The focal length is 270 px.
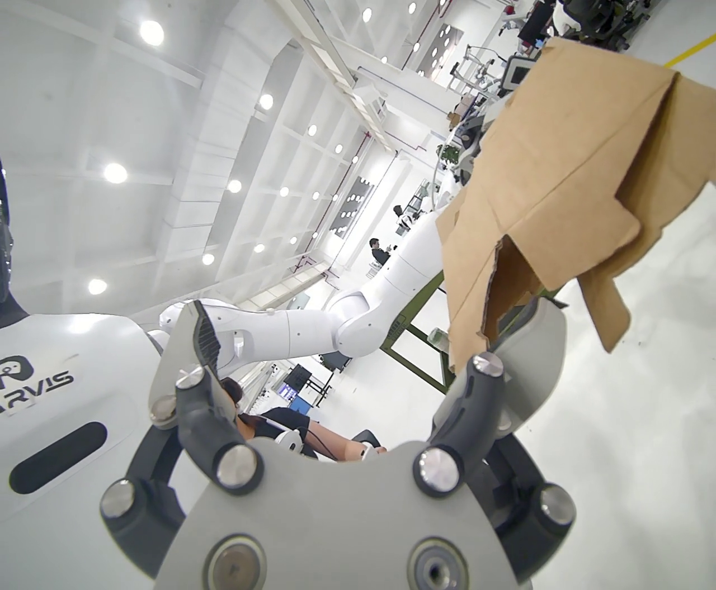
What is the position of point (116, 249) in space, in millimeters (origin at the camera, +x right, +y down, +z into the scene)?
(-3160, -424, 3456)

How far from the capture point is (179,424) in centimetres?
6.7

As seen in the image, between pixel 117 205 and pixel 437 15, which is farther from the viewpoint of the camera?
pixel 437 15

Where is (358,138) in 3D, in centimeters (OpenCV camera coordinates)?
(15.2, -310.6, 575.1)

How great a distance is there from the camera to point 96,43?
7.429ft

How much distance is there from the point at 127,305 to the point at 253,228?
229.0 centimetres

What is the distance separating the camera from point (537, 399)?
74 millimetres

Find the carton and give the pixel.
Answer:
(560, 166)

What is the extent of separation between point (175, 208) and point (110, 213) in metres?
0.74

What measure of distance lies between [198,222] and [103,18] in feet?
7.89

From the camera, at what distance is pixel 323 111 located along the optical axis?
4688mm

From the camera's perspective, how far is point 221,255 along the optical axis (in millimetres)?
4626

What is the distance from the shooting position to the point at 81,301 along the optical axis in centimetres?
336.6

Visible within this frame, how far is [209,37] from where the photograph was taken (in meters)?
3.03

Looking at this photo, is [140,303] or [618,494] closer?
[618,494]

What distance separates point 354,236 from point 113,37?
4.51 metres

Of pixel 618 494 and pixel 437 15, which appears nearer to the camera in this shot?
pixel 618 494

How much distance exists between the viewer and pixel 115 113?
2.72 m
